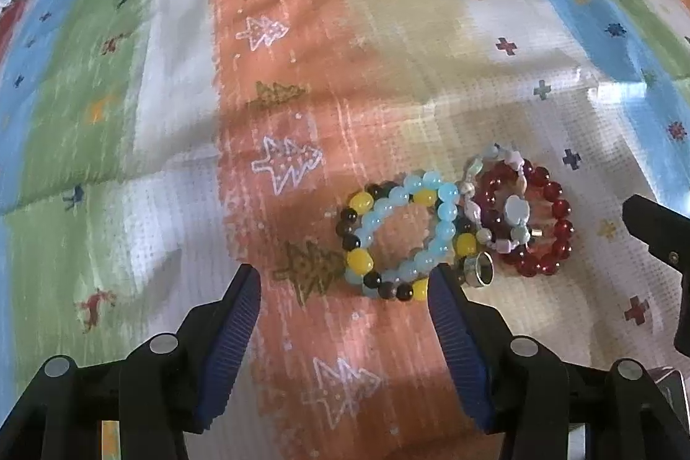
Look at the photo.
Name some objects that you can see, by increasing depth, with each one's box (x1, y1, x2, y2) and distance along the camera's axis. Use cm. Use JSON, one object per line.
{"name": "light blue bead bracelet", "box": [338, 170, 461, 301], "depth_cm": 20.2}
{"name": "silver ring", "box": [463, 251, 494, 288], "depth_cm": 20.6}
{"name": "dark red bead bracelet", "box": [474, 160, 575, 277], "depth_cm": 20.6}

